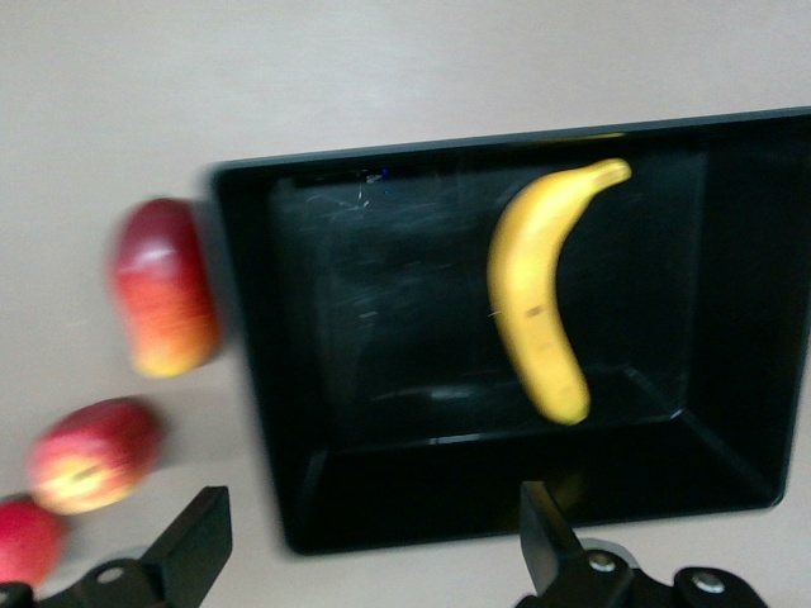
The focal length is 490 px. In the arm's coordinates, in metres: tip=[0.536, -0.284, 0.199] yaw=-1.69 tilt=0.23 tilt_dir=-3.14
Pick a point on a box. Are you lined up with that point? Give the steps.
Box: pixel (403, 433)
Spot straight below the gripper: (386, 305)
Error right in the image ≈ 0.010 m
Error up in the image ≈ -0.110 m
Image right, in the arm's axes = (cos(yaw), sin(yaw)) = (cos(-1.69), sin(-1.69)) = (-0.119, -0.993)
Image up, in the arm's axes = (-sin(yaw), cos(yaw)) = (0.993, -0.119)
Move = error right × image right + error up × image up = 0.010 × (-0.119, -0.993) + (-0.110) × (0.993, -0.119) = (-0.110, 0.003) m
Target = tip + move = (0.536, -0.284) + (-0.110, 0.003) = (0.426, -0.281) m
Distance to move = √((-0.110)² + 0.003²) = 0.110 m
Lined up (within 0.02 m)? 0.110 ≥ 0.02, so no
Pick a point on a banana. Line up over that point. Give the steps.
Banana: pixel (539, 218)
Spot straight below the gripper: (386, 305)
Error right in the image ≈ 0.099 m
Error up in the image ≈ 0.066 m
Image right, in the arm's axes = (cos(yaw), sin(yaw)) = (cos(-1.69), sin(-1.69)) = (-0.119, -0.993)
Image up, in the arm's axes = (-sin(yaw), cos(yaw)) = (0.993, -0.119)
Move = error right × image right + error up × image up = 0.099 × (-0.119, -0.993) + 0.066 × (0.993, -0.119) = (0.054, -0.106) m
Target = tip + move = (0.536, -0.284) + (0.054, -0.106) = (0.590, -0.390) m
Distance to move = √(0.054² + (-0.106)²) = 0.119 m
Lined up before moving (within 0.02 m)? 0.119 ≥ 0.02, so no
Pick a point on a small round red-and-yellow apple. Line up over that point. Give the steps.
Small round red-and-yellow apple: pixel (32, 532)
Spot straight below the gripper: (386, 305)
Error right in the image ≈ -0.274 m
Error up in the image ≈ -0.163 m
Image right, in the arm's axes = (cos(yaw), sin(yaw)) = (cos(-1.69), sin(-1.69)) = (-0.119, -0.993)
Image up, in the arm's axes = (-sin(yaw), cos(yaw)) = (0.993, -0.119)
Move = error right × image right + error up × image up = -0.274 × (-0.119, -0.993) + (-0.163) × (0.993, -0.119) = (-0.129, 0.291) m
Target = tip + move = (0.536, -0.284) + (-0.129, 0.291) = (0.407, 0.007) m
Distance to move = √((-0.129)² + 0.291²) = 0.318 m
Lined up before moving (within 0.02 m)? 0.318 ≥ 0.02, so no
